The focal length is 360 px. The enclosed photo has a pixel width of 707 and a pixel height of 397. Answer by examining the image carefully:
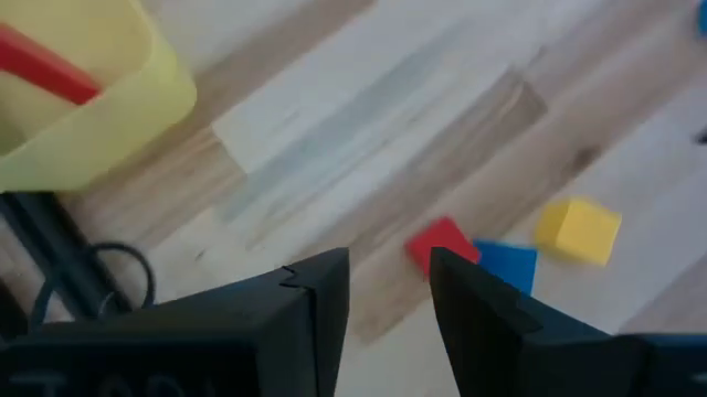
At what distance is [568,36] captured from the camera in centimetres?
24.2

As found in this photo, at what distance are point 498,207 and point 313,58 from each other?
0.515 ft

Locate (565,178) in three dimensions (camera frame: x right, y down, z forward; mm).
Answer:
(136, -16, 233)

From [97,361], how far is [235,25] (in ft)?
0.830

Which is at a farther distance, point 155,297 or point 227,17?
point 227,17

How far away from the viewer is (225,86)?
0.236m

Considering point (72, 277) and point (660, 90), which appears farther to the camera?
point (660, 90)

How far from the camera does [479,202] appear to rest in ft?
0.756

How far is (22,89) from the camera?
0.232 meters

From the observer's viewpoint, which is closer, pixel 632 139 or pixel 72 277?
pixel 72 277

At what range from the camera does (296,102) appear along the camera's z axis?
0.774 feet

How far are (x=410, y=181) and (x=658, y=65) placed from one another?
189 mm

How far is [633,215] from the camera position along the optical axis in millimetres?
230

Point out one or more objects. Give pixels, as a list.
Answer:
- red cube (442, 243)

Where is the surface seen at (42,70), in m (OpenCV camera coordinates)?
(-0.163, -0.069, 0.183)

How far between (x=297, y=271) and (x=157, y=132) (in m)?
0.193

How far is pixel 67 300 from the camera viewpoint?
203 millimetres

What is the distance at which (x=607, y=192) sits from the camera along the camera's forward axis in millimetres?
232
